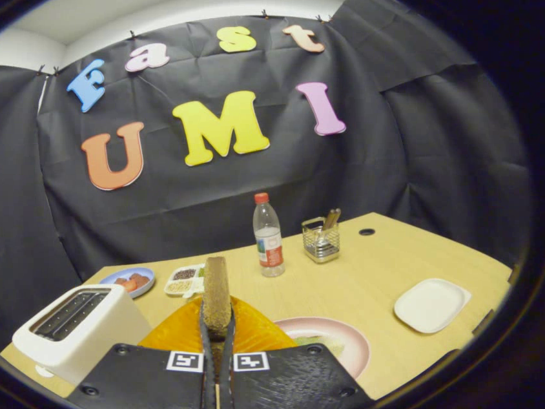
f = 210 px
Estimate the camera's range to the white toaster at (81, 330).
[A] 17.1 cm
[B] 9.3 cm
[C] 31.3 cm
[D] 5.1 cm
[B] 9.3 cm
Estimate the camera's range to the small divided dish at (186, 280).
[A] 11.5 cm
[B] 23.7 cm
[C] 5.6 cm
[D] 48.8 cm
[D] 48.8 cm
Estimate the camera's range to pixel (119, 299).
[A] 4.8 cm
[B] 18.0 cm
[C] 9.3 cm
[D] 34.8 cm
[B] 18.0 cm
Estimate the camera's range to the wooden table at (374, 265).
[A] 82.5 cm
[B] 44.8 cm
[B] 44.8 cm
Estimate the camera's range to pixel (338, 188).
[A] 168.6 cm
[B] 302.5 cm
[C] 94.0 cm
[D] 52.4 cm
[C] 94.0 cm
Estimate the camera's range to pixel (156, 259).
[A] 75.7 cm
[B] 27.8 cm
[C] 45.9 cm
[A] 75.7 cm
